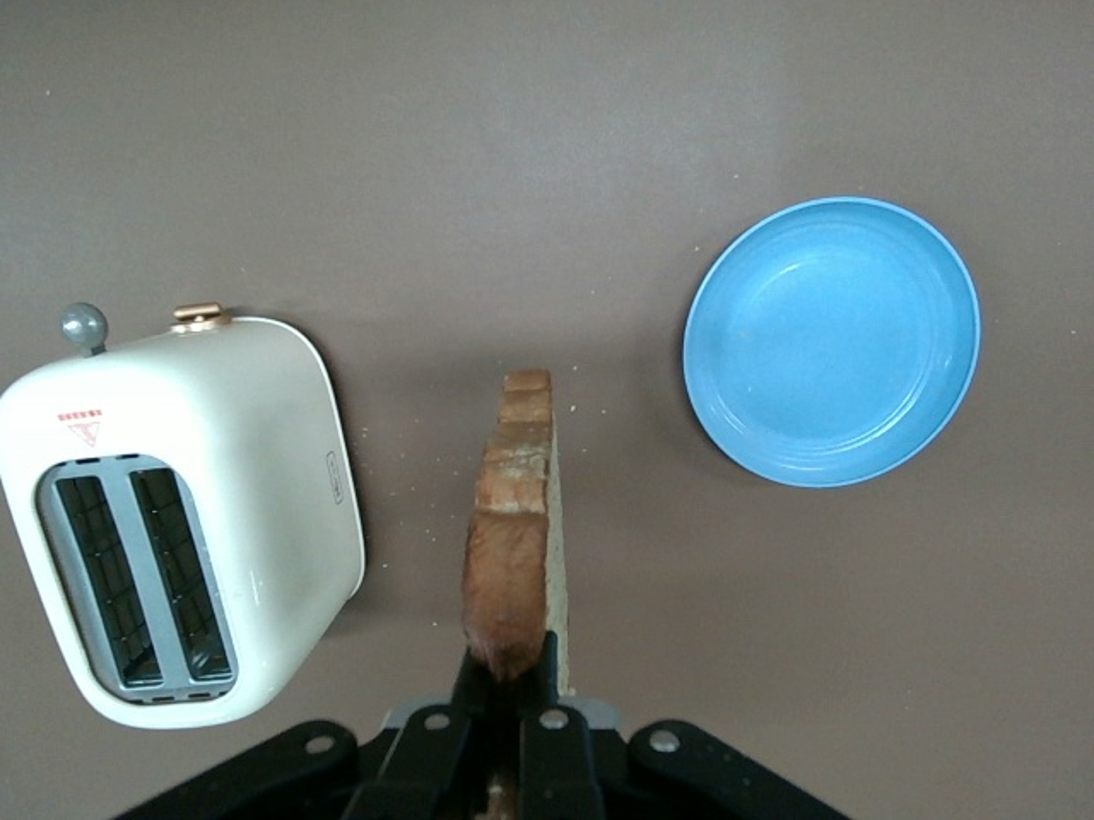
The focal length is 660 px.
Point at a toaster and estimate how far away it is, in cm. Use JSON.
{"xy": [176, 477], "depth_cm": 34.5}
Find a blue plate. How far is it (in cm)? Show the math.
Pixel: (833, 332)
Opposite edges: (684, 342), (978, 342)
Span in the image = 978 − 684 = 294 px
True span ≈ 19.7 cm
Distance from the camera = focal length × true span ÷ span in the image = 660 × 19.7 ÷ 294 = 44.2 cm
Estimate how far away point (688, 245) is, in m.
0.459
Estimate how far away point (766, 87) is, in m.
0.431
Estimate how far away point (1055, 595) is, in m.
0.512
